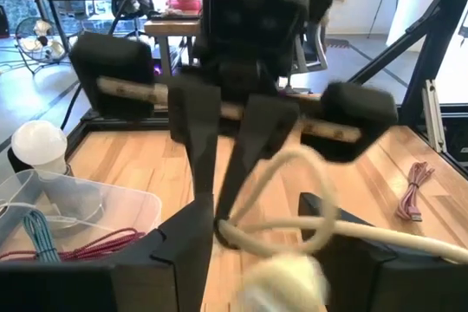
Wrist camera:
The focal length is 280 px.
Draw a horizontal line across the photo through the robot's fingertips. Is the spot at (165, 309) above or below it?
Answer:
below
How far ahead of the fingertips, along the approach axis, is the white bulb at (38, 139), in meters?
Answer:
0.23
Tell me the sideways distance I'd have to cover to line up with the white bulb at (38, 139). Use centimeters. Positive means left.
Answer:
25
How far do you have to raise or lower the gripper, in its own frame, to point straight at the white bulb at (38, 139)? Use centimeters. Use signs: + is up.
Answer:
-4
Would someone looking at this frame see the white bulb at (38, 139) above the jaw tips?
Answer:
yes
